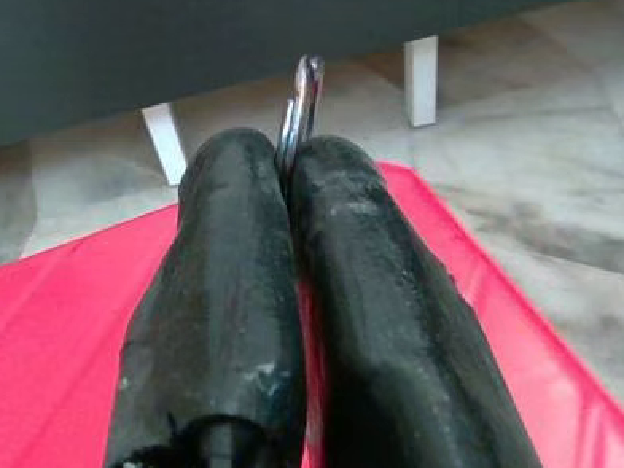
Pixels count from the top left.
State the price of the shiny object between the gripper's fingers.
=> Can't tell from the photo.
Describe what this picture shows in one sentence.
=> Two black gripper fingers hold a shiny silver object near the edge of a bright pinkish-red sheet on a marbled floor, with a dark panel on white legs behind.
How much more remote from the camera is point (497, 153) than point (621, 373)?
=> By about 9.8 in.
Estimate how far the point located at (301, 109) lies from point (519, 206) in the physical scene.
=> That's roughly 34.0 in.
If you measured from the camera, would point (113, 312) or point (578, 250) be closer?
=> The nearer one is point (113, 312).
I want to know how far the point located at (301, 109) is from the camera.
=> 3.7 in.
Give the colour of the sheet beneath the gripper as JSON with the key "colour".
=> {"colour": "pinkish-red"}
